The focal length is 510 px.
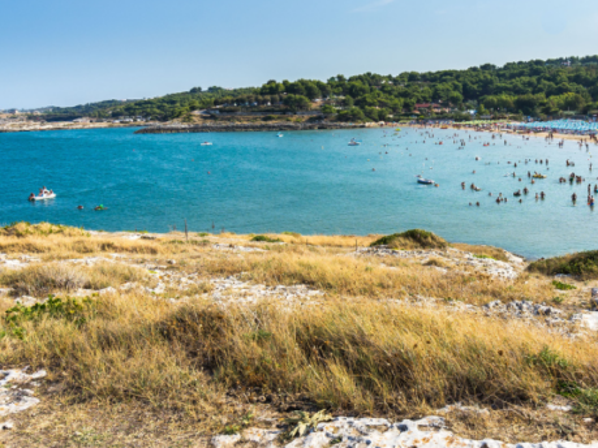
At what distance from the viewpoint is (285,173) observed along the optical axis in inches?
2720

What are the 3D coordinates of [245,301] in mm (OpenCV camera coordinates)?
(-890, 1490, 10341)

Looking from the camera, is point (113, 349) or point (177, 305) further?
point (177, 305)

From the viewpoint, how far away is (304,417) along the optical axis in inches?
202

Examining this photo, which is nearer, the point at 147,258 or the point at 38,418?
the point at 38,418

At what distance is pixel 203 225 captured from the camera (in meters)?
41.2

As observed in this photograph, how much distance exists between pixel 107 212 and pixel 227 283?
3788 cm

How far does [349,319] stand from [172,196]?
49924 mm

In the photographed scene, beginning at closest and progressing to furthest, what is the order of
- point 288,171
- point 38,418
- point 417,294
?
point 38,418 < point 417,294 < point 288,171

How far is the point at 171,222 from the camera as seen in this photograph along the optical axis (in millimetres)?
42802

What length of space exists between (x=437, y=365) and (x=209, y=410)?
94.7 inches

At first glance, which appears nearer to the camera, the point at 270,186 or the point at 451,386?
the point at 451,386

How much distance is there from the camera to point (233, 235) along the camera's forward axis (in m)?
33.4

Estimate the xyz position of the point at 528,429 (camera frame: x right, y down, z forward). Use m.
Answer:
(2.18, 1.96, 4.50)

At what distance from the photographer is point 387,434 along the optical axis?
4.69 metres

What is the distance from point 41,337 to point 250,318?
2.58m

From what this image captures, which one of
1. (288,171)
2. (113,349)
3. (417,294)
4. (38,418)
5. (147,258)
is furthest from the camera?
(288,171)

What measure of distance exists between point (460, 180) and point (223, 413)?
54.6 m

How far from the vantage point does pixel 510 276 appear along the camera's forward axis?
13540 millimetres

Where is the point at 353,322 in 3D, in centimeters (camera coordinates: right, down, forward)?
(77, 128, 665)

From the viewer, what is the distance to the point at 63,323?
786 centimetres

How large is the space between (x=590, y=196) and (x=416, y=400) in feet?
147

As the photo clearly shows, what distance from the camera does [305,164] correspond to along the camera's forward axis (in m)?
77.9
